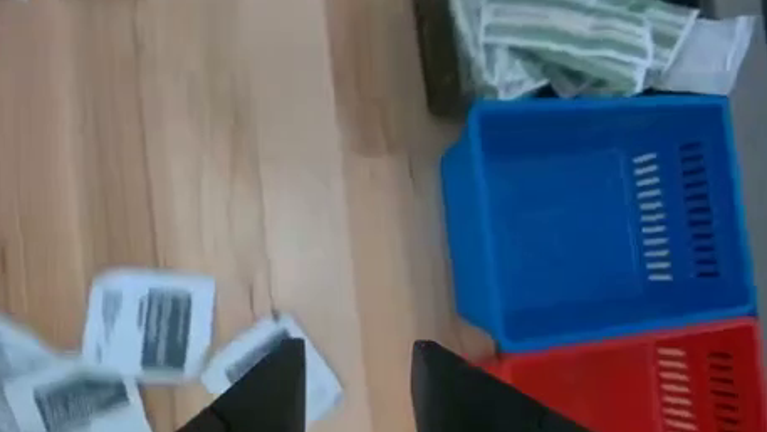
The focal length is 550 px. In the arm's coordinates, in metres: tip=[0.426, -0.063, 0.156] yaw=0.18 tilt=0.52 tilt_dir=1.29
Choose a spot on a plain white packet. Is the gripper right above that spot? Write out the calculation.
Plain white packet: at (704, 71)
Going straight down, the gripper lands at: (248, 339)
Error right in the picture: about 0.224 m
Error up in the picture: about 0.136 m
Picture right, in the arm's axes = (cos(yaw), sin(yaw)) = (cos(0.18), sin(0.18)) = (0.984, 0.179)
Picture up, in the arm's axes = (-sin(yaw), cos(yaw)) = (-0.179, 0.984)
Move = error right * picture right + error up * picture up = 0.224 * (0.984, 0.179) + 0.136 * (-0.179, 0.984) = (0.196, 0.174) m
Target = tip + move = (0.426, -0.063) + (0.196, 0.174) = (0.622, 0.111) m
Length of the move = sqrt(0.196^2 + 0.174^2) = 0.262 m
Lined up (within 0.02 m)? 0.262 >= 0.02, so no
